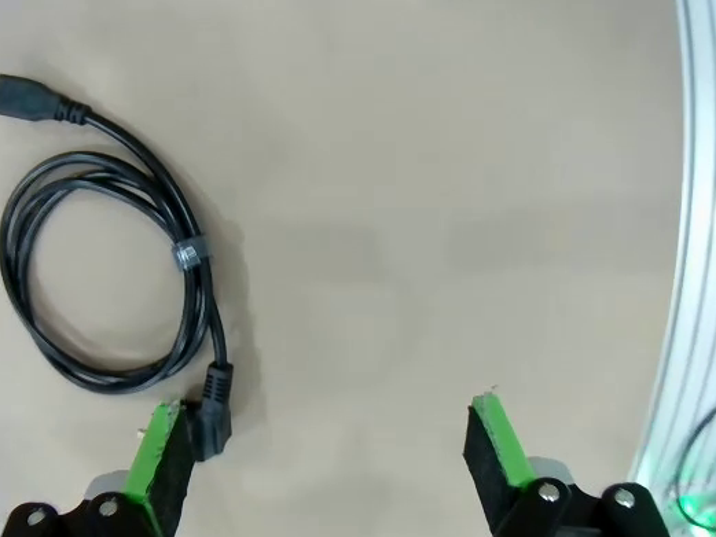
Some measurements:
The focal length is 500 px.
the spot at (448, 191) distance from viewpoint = 0.237 m
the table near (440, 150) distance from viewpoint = 0.232 m
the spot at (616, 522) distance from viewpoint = 0.083 m
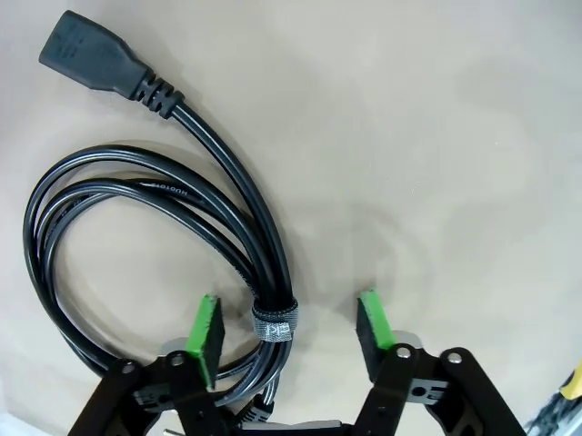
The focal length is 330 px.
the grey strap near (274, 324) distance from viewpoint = 0.129 m
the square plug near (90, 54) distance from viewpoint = 0.091 m
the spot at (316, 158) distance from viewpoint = 0.122 m
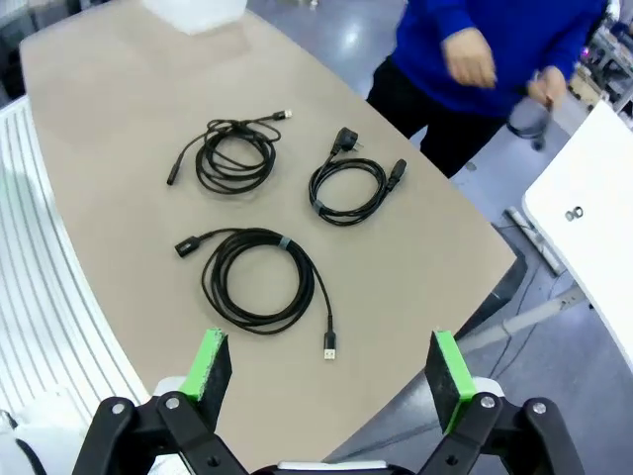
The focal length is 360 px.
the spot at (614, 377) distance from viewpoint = 1.507 m
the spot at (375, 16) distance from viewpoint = 2.710 m
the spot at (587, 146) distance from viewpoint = 0.872 m
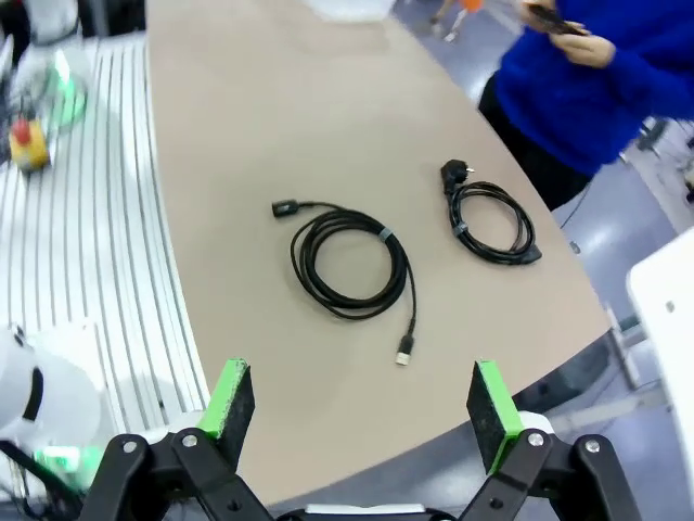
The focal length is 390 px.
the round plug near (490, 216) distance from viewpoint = 0.588 m
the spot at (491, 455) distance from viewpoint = 0.105 m
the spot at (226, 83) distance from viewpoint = 0.595 m
